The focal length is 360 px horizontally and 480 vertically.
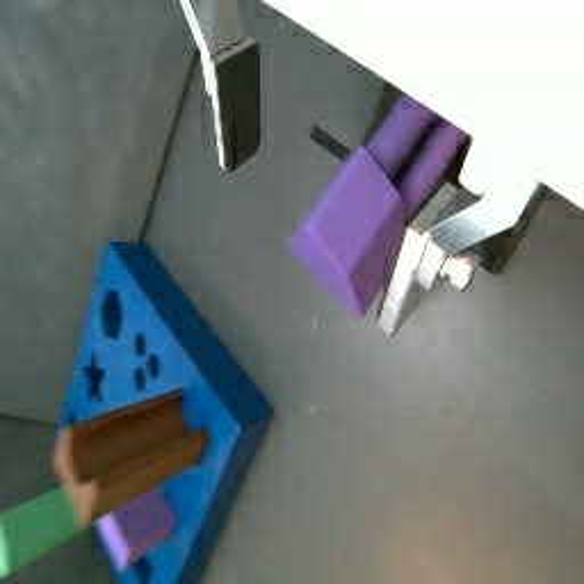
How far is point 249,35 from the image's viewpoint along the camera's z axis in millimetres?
340

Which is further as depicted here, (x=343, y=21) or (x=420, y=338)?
(x=420, y=338)

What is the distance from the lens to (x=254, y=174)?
34.1 centimetres

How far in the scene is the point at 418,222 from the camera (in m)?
0.106

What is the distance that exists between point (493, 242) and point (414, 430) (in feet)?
0.374

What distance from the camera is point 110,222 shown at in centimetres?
41.6

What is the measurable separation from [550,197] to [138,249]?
38.7 cm

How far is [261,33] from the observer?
1.093ft

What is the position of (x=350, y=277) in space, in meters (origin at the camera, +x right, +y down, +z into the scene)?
(0.030, -0.006, 0.168)

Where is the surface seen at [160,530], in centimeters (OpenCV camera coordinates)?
(-11.3, 16.1, 32.2)

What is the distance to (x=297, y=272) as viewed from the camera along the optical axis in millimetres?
317

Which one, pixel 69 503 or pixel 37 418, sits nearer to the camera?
pixel 69 503

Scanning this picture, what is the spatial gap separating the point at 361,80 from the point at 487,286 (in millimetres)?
150

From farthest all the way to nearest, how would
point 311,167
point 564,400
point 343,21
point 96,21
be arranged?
point 96,21 > point 311,167 > point 564,400 > point 343,21

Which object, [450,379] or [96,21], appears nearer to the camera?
[450,379]

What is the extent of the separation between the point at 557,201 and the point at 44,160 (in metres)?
0.462

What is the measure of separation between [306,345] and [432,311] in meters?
0.107

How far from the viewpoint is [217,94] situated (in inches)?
5.28

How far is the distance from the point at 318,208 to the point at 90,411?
0.375 metres

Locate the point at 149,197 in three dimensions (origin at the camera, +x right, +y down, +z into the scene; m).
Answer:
(-0.157, -0.085, 0.413)

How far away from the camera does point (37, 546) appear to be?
33.1cm

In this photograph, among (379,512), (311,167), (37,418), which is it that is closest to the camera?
(379,512)

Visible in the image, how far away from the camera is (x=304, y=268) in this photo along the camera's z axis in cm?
31.4
